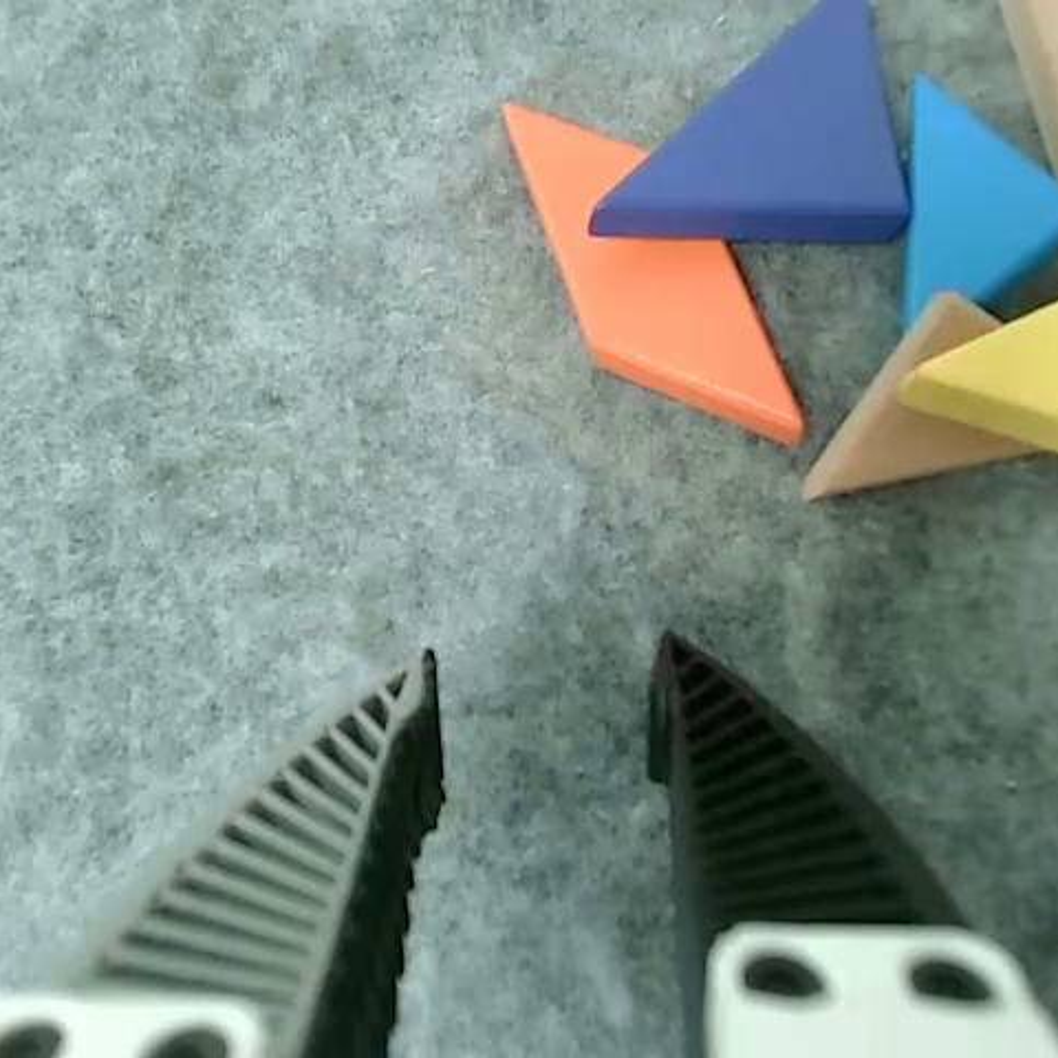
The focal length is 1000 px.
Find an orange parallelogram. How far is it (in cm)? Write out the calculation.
Position in the image: (655, 309)
Opposite edges: (574, 308), (722, 240)
Span in the image = sqrt((722 - 574)^2 + (308 - 240)^2) = 163 px
Real span ≈ 2.4 cm
Depth = focal length * real span / span in the image = 1000 * 2.4 / 163 = 14.7 cm
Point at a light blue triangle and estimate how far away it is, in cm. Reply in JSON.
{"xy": [975, 210], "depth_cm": 13.8}
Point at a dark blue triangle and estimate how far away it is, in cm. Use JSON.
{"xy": [776, 155], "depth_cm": 14.2}
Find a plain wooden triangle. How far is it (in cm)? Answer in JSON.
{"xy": [898, 422], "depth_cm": 13.2}
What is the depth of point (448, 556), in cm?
14.5
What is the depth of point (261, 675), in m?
0.145
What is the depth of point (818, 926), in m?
0.071
